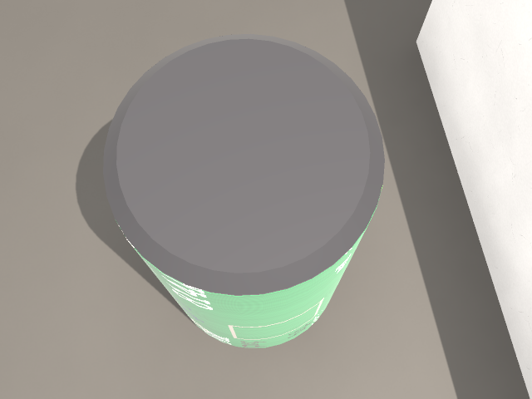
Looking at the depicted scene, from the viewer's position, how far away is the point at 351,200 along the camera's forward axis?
5.62 inches

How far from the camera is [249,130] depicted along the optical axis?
148 mm

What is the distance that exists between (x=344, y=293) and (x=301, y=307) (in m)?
0.086

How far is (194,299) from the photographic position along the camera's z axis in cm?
16.0

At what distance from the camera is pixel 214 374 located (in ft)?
0.816

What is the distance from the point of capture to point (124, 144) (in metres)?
0.147

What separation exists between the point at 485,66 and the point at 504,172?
0.038 meters

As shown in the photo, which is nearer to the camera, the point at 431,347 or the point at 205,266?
the point at 205,266

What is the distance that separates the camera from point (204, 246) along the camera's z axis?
0.139 metres

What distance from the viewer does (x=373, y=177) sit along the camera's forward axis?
0.146 metres

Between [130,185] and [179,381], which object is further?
[179,381]

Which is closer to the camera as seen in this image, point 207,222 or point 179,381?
point 207,222

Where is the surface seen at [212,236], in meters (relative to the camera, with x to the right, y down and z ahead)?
(-0.012, 0.008, 0.140)

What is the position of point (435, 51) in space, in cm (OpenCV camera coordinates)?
(7.2, -6.3, 27.4)

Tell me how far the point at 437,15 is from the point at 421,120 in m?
0.045

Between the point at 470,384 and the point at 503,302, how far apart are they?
34 millimetres

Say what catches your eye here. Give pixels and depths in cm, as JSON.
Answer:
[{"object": "can", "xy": [245, 182], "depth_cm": 14.4}]

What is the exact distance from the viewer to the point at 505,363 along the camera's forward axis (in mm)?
250
